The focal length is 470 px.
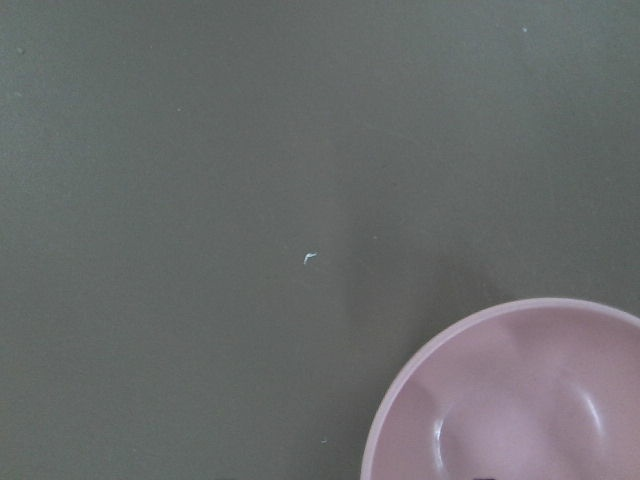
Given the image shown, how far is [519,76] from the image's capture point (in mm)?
225

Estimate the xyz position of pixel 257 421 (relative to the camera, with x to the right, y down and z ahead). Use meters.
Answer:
(-0.029, 0.082, 0.212)

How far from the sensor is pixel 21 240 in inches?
8.72

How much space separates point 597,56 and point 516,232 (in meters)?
0.097

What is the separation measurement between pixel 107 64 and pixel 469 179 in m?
0.185

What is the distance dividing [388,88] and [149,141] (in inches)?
4.67

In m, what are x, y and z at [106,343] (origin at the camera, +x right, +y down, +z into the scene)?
(-0.100, 0.047, 0.217)

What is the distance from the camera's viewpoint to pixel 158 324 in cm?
21.7

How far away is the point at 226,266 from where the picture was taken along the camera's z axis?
0.219 metres

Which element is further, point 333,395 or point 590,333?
point 333,395

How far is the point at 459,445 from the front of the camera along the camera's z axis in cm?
20.8

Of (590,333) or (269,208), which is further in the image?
(269,208)

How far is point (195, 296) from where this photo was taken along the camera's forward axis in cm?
21.8

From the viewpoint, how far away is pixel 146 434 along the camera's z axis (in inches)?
8.37

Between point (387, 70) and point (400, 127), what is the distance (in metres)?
0.029

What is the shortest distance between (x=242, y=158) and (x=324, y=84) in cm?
5.4

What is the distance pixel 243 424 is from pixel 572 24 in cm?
24.8

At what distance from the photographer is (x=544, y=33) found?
0.227m

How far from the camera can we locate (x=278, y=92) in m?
0.226

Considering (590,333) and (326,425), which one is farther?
(326,425)

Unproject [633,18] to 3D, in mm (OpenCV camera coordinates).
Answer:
(154, -111, 227)
